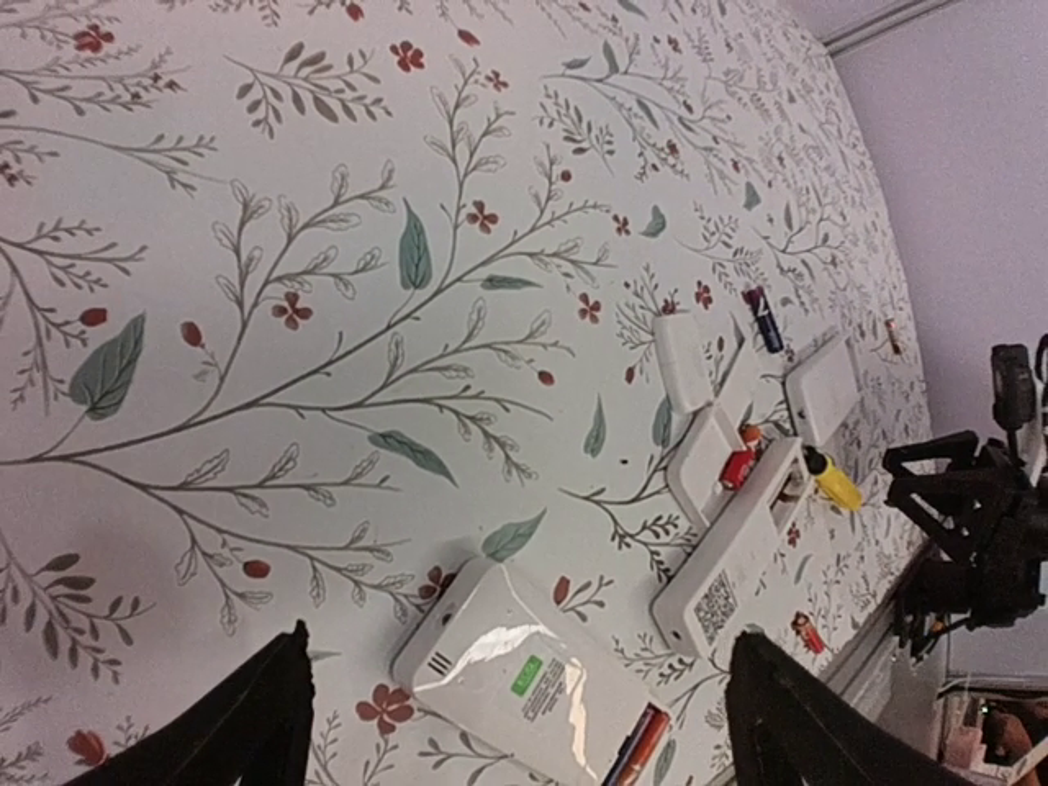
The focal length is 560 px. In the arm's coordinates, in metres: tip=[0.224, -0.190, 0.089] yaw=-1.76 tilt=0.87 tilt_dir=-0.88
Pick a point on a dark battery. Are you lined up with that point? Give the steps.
Dark battery: at (758, 302)
Spot straight below the gripper: (353, 593)
Gap right in the picture ≈ 0.245 m
Gap up in the picture ≈ 0.147 m
Picture right, in the arm's axes = (cos(yaw), sin(yaw)) = (cos(-1.76), sin(-1.76)) = (-0.188, -0.982)
Picture up, in the arm's axes = (-sin(yaw), cos(yaw)) = (0.982, -0.188)
Move = gap right * picture right + gap up * picture up = 0.245 * (-0.188, -0.982) + 0.147 * (0.982, -0.188) = (0.098, -0.268) m
Target = tip + move = (0.224, -0.190) + (0.098, -0.268) = (0.322, -0.458) m
Distance to move = sqrt(0.098^2 + (-0.268)^2) = 0.285 m
Lined up (within 0.02 m)? 0.285 >= 0.02, so no
